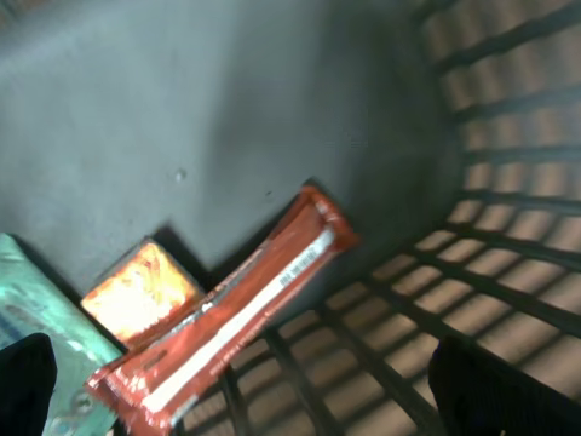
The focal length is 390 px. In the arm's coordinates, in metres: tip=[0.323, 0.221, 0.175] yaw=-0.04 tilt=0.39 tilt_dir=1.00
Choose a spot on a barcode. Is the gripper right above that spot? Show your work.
Barcode: at (311, 253)
Going straight down, the gripper lands at: (188, 242)
Error right in the picture ≈ 0.072 m
Error up in the picture ≈ -0.004 m
Picture right, in the arm's axes = (cos(yaw), sin(yaw)) = (cos(-0.04), sin(-0.04)) = (0.999, -0.040)
Picture up, in the arm's axes = (-sin(yaw), cos(yaw)) = (0.040, 0.999)
Move = error right × picture right + error up × picture up = 0.072 × (0.999, -0.040) + (-0.004) × (0.040, 0.999) = (0.072, -0.007) m
New position = tip + move = (0.323, 0.221) + (0.072, -0.007) = (0.395, 0.214) m
Length of the move = √(0.072² + (-0.007)²) = 0.072 m
Lined up (within 0.02 m)? 0.072 ≥ 0.02, so no
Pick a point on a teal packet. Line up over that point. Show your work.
Teal packet: at (1, 304)
Going straight down, the gripper lands at: (188, 242)
Error right in the picture ≈ -0.103 m
Error up in the picture ≈ -0.028 m
Picture right, in the arm's axes = (cos(yaw), sin(yaw)) = (cos(-0.04), sin(-0.04)) = (0.999, -0.040)
Picture up, in the arm's axes = (-sin(yaw), cos(yaw)) = (0.040, 0.999)
Move = error right × picture right + error up × picture up = -0.103 × (0.999, -0.040) + (-0.028) × (0.040, 0.999) = (-0.104, -0.024) m
New position = tip + move = (0.323, 0.221) + (-0.104, -0.024) = (0.219, 0.197) m
Length of the move = √((-0.104)² + (-0.024)²) = 0.107 m
Lined up before moving (within 0.02 m)? 0.107 ≥ 0.02, so no
